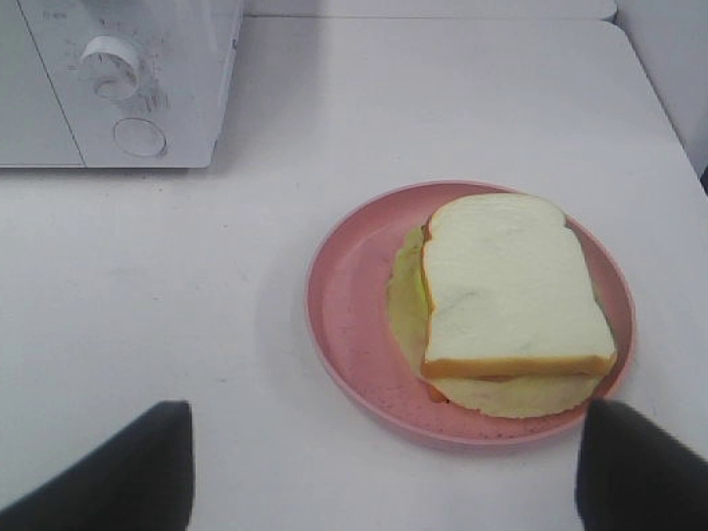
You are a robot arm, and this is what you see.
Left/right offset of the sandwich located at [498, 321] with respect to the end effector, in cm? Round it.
right by 7 centimetres
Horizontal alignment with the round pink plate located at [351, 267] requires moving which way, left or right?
left
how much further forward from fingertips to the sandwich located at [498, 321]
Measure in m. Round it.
around 0.26 metres
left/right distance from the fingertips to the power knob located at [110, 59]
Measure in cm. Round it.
left by 16 centimetres
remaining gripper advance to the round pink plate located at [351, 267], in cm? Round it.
around 34 centimetres
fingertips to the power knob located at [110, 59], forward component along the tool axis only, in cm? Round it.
around 34 centimetres
